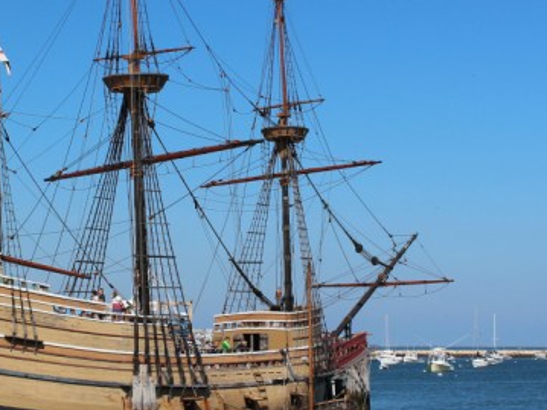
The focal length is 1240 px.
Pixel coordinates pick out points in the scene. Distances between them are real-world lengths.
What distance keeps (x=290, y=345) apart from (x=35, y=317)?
17.9 m

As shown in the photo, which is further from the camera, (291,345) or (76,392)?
(291,345)

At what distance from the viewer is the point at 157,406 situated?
52.6 meters

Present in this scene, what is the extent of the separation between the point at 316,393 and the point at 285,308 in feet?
25.0

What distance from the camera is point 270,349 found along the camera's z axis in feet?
218

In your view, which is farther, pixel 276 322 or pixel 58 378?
pixel 276 322

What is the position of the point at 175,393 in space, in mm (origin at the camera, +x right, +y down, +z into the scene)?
(-4665, 9020, 59383)

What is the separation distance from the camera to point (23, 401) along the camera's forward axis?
52.8 meters

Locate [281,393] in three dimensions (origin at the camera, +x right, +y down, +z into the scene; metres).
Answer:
(0.37, 9.84, 65.26)

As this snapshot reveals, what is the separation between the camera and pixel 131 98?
200 feet

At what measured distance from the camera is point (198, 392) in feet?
198

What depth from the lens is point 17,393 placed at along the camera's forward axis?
52562 millimetres

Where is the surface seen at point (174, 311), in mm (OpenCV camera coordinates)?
(-4832, 5203, 60482)

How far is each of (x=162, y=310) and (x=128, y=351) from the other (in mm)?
3877

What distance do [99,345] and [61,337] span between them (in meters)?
2.26

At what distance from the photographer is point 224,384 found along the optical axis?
6231 cm

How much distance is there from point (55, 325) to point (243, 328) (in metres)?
15.7

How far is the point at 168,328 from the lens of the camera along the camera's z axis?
194 feet

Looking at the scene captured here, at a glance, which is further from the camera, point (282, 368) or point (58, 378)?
point (282, 368)

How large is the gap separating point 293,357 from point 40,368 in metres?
17.2

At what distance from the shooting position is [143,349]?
57.8m
